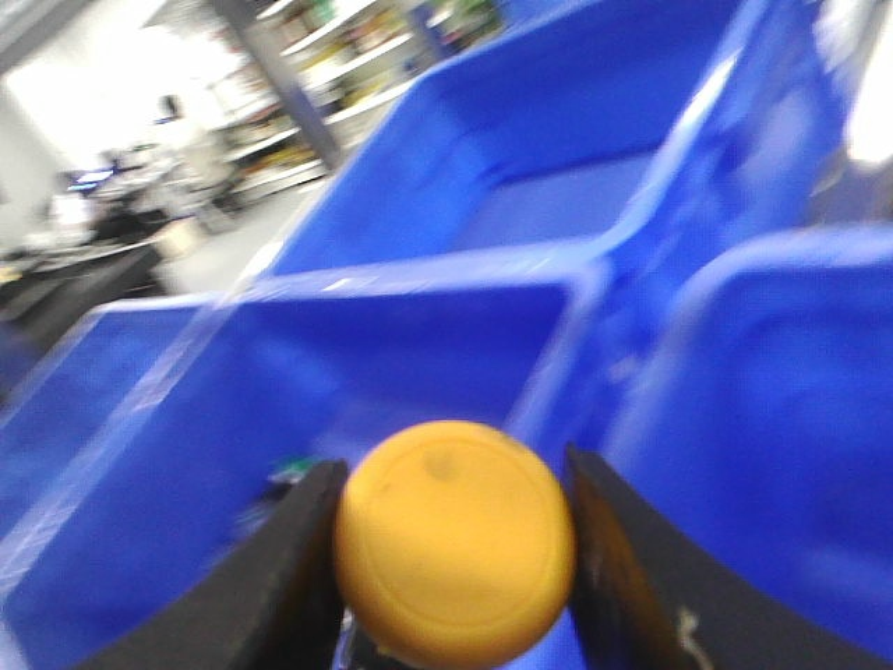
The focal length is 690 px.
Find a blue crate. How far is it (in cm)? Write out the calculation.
Position in the image: (631, 126)
Edge pixels: (372, 137), (838, 135)
Size in pixels = sqrt((838 - 372)^2 + (137 - 135)^2) = 466 px
Actual size: about 44.2 cm
Depth = focal length * actual size / size in pixels = 690 * 44.2 / 466 = 65.4 cm
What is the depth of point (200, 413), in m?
0.614
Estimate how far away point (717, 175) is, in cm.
39.5
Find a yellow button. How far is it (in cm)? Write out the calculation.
Position in the image: (454, 529)
Edge pixels: (335, 545), (574, 545)
Size in pixels = 574 - 335 = 239 px
Actual size: about 3.5 cm
Depth = focal length * actual size / size in pixels = 690 * 3.5 / 239 = 10.1 cm
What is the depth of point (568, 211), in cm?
70.6
